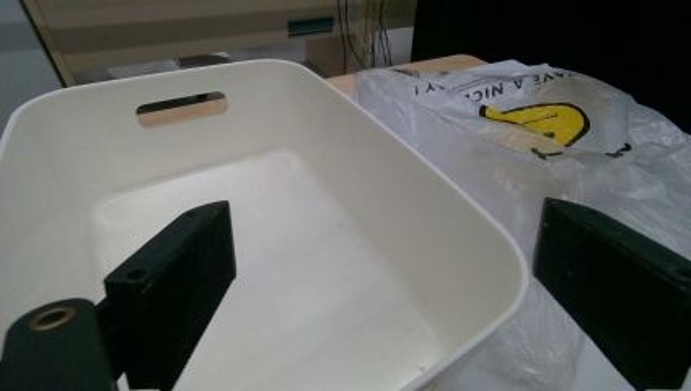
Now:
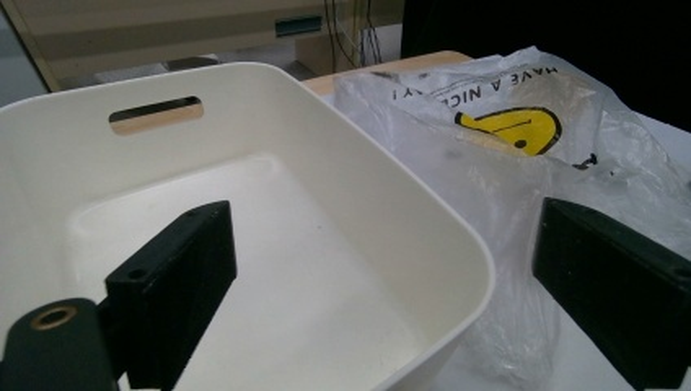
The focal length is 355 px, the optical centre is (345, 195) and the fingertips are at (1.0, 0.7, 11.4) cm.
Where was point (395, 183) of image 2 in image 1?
[420, 180]
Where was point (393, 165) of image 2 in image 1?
[418, 161]
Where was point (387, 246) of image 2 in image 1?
[409, 245]
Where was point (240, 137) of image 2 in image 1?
[261, 133]
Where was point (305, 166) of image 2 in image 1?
[325, 163]
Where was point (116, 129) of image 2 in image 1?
[142, 122]
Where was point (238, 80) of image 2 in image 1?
[263, 76]
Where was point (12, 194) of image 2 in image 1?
[44, 182]
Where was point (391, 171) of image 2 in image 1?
[417, 169]
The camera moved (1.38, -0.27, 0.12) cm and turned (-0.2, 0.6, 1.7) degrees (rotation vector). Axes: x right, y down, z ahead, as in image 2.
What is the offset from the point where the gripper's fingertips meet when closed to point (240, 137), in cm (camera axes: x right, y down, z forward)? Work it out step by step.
Same point in image 1: (261, 133)
Lens distortion: small
Without the rotation = (261, 133) rotated by (0.2, -0.6, -1.7) degrees = (255, 134)
Parallax in x = 255 - 240 = 15 px
Pixels from centre = 255 - 345 = -90 px
Depth = (focal length × move right - pixels from centre × move ahead) / parallax = (355 × 1.38 - (-90) × 0.12) / 15 = (489.9 - (-10.8)) / 15 = 500.7 / 15 = 33.4 cm
Right of the camera = (x - centre x) × depth / focal length = (240 - 345) × 33.4 / 355 = -9.9 cm
Down from the camera = (y - centre y) × depth / focal length = (137 - 195) × 33.4 / 355 = -5.5 cm
Offset = (right, down, depth) - fingertips = (-9.9, -5.5, 33.4) - (1.0, 0.7, 11.4) = (-10.9, -6.2, 22.0) cm
If I closed now, would that point be between the fingertips? no
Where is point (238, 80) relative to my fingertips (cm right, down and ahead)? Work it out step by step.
Same point in image 1: (263, 76)
Lens distortion: small
Without the rotation = (263, 76) rotated by (0.2, -0.6, -1.7) degrees = (255, 77)
Parallax in x = 255 - 238 = 17 px
Pixels from centre = 255 - 345 = -90 px
Depth = (focal length × move right - pixels from centre × move ahead) / parallax = (355 × 1.38 - (-90) × 0.12) / 17 = (489.9 - (-10.8)) / 17 = 500.7 / 17 = 29.5 cm
Right of the camera = (x - centre x) × depth / focal length = (238 - 345) × 29.5 / 355 = -8.9 cm
Down from the camera = (y - centre y) × depth / focal length = (80 - 195) × 29.5 / 355 = -9.6 cm
Offset = (right, down, depth) - fingertips = (-8.9, -9.6, 29.5) - (1.0, 0.7, 11.4) = (-9.9, -10.3, 18.1) cm
If I closed now, would that point be between the fingertips? no
